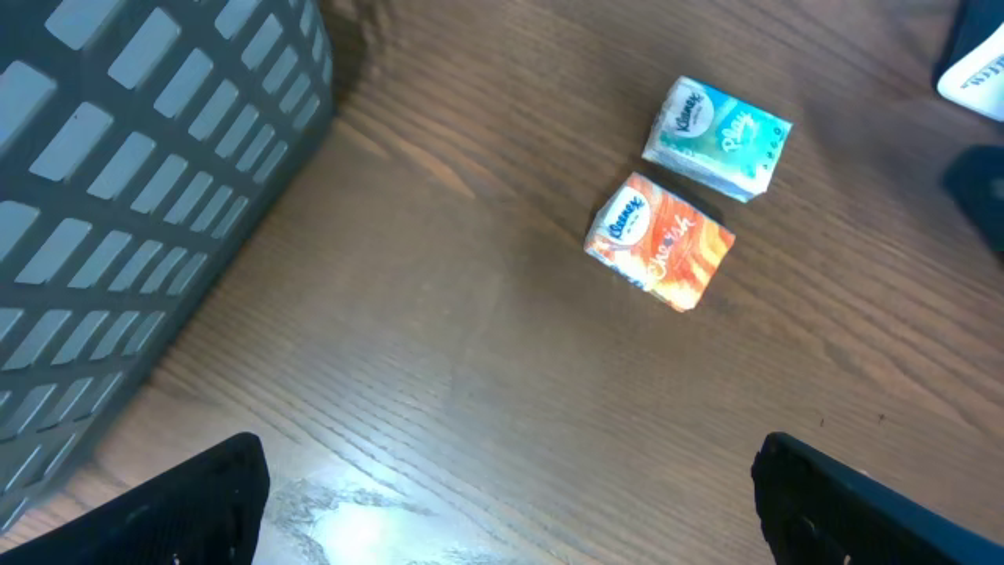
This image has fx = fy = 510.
With y pointing up, when moving the mouse from the teal pack @ [716, 140] to the orange pack @ [653, 240], is the vertical offset negative or positive? Answer: negative
Which vertical edge of the picture, left or right, is furthest from the grey basket @ [165, 94]? Answer: right
